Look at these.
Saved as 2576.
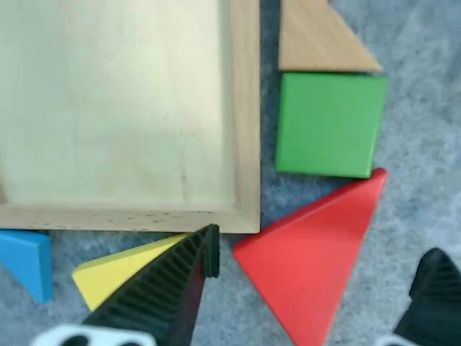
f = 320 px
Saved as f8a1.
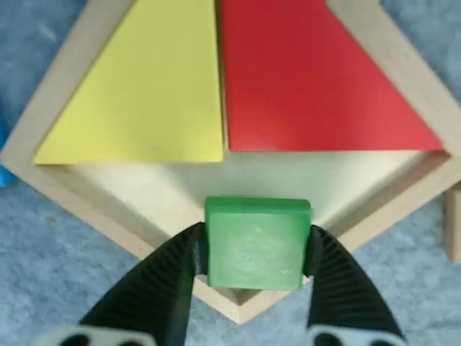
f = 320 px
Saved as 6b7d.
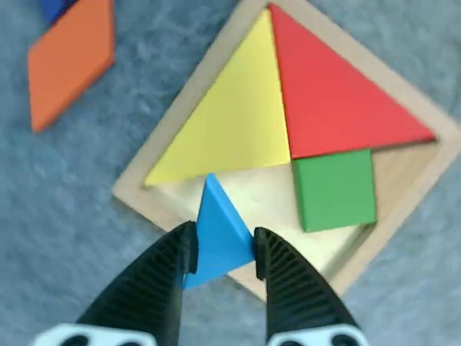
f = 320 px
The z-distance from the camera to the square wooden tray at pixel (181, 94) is 14.4 cm.
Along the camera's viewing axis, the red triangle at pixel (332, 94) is 14.5 cm out.
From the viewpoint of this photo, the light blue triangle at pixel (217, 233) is 11.4 cm away.
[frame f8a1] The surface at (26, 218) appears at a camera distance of 14.0 cm.
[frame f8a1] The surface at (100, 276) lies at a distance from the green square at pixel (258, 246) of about 8.6 cm.
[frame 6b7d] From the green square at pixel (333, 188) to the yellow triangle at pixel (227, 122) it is 5.8 cm.
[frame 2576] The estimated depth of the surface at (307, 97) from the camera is 11.3 cm.
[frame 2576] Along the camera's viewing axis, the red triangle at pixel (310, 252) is 13.0 cm out.
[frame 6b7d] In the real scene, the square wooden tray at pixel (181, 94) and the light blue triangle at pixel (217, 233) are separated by 6.6 cm, point to point.
